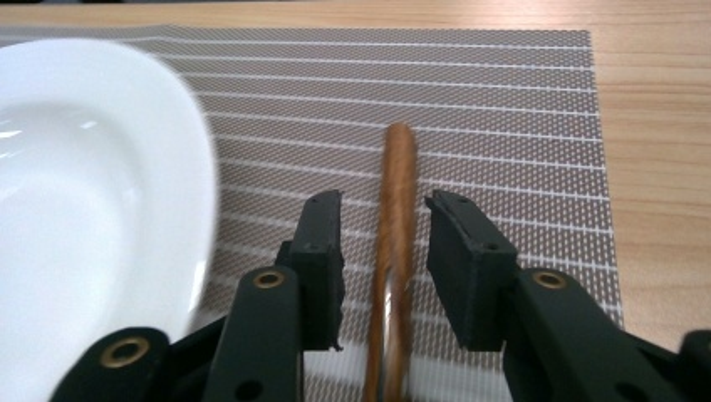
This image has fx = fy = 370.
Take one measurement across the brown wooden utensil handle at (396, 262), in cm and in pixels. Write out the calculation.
True size ≈ 1.2 cm
Opposite edges: (376, 261), (411, 264)
Size in pixels = √((411 - 376)² + (264 - 261)²) = 35 px
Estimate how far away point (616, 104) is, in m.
0.145
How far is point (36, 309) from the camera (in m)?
0.134
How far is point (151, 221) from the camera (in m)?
0.120
